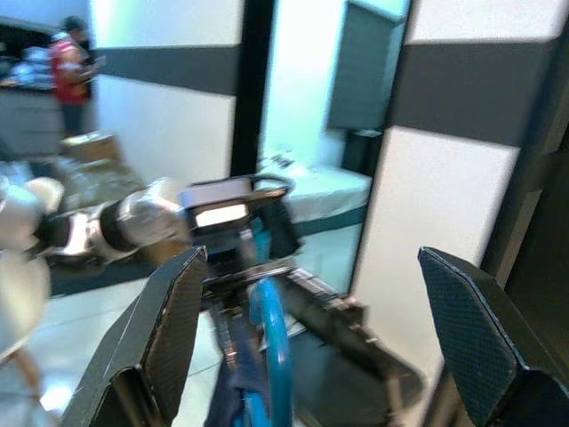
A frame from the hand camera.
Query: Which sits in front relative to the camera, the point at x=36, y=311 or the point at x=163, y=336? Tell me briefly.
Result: Should be the point at x=163, y=336.
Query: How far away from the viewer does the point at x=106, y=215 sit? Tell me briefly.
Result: Depth: 0.434 m.
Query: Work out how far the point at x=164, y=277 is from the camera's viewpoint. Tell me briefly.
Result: 0.090 m from the camera.
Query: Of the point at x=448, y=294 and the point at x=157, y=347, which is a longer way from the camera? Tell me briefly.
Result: The point at x=448, y=294, it's more distant.
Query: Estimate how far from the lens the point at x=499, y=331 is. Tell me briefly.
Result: 0.073 m.
